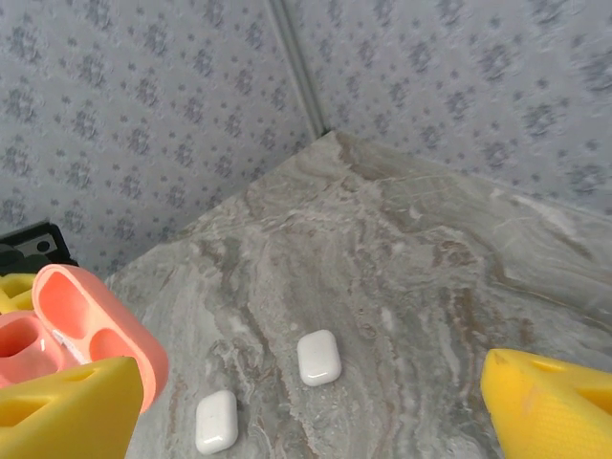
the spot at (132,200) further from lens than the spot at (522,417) yep
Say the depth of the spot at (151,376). 11.0 cm
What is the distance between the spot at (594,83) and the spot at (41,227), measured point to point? 48.8 cm
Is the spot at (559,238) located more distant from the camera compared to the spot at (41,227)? yep
